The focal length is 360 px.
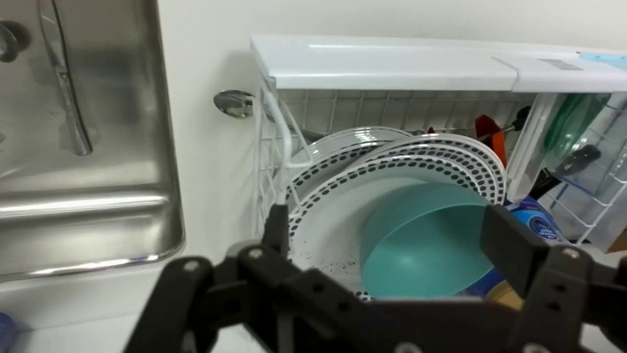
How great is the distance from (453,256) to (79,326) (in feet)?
1.816

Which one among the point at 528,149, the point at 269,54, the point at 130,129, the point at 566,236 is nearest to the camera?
the point at 269,54

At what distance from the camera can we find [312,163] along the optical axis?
1.314 ft

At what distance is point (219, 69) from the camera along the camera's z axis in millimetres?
370

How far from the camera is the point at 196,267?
106 millimetres

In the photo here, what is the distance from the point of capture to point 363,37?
36.6 cm

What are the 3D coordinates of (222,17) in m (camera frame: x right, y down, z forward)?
(-0.090, -0.152, 0.342)

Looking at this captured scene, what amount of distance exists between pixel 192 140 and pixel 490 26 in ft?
1.227

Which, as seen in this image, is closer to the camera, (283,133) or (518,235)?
(518,235)

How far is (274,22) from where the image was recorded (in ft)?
1.170

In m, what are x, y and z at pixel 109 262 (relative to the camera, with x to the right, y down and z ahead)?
(-0.297, 0.122, 0.516)

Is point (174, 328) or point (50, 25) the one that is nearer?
point (174, 328)

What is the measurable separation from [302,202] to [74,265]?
0.368 metres

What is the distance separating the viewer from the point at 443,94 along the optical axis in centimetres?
46.2

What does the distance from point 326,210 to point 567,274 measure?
0.311m

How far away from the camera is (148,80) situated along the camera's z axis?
0.472 metres

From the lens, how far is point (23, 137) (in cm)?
49.6

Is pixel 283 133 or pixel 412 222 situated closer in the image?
pixel 283 133

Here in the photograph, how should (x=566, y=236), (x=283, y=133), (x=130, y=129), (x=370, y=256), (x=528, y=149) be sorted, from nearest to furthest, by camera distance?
(x=283, y=133)
(x=370, y=256)
(x=528, y=149)
(x=130, y=129)
(x=566, y=236)

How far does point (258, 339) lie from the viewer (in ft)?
0.363

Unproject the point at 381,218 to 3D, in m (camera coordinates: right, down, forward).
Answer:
(0.068, 0.043, 0.378)

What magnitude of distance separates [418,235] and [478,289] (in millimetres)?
197

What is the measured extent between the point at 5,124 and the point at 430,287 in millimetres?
598
